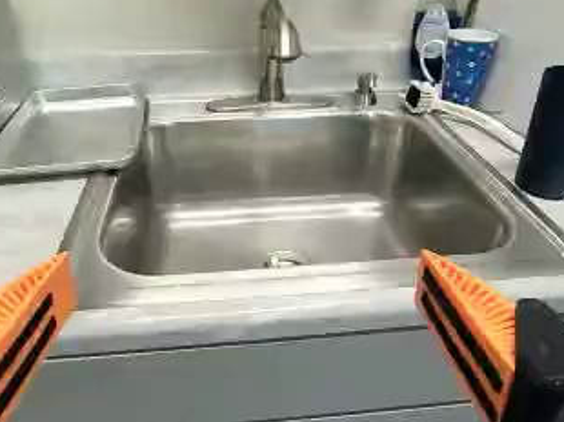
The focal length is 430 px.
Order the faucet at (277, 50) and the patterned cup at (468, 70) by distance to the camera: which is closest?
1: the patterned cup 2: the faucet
2
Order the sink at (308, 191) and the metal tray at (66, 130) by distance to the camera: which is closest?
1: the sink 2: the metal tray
2
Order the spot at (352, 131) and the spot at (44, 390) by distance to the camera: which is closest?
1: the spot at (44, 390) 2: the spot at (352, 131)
1
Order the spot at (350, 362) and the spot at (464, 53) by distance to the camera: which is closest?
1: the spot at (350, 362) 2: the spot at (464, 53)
1
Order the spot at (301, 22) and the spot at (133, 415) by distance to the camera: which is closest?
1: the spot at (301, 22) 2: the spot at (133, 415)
2
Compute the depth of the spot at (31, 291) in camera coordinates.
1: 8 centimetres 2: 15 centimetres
2
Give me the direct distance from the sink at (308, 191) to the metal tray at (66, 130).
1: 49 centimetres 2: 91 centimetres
1
